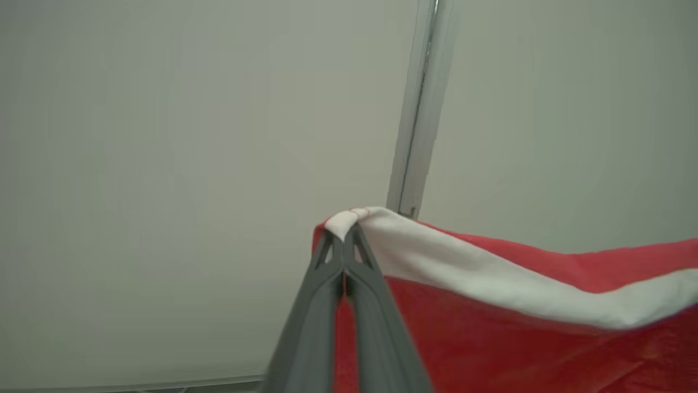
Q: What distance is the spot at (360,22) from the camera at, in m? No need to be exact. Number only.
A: 0.41
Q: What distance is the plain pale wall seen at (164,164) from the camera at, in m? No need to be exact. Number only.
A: 0.41
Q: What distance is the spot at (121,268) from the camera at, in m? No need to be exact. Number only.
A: 0.44
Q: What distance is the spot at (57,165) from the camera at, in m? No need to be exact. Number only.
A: 0.37
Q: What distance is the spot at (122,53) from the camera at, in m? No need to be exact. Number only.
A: 0.35
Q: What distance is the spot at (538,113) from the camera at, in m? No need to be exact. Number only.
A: 0.52
